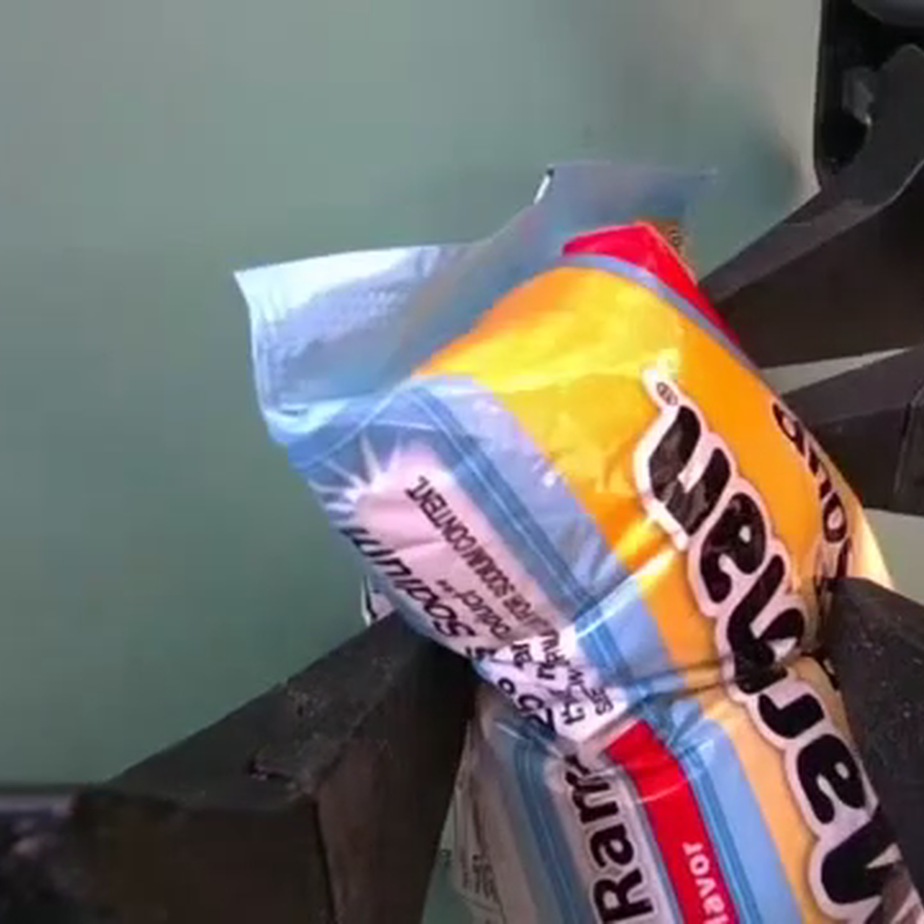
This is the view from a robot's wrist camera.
how far left right up down to get on the yellow Maruchan packet near (x=594, y=509)
A rough figure will do. Write numbers in words.

One centimetre left, two centimetres up

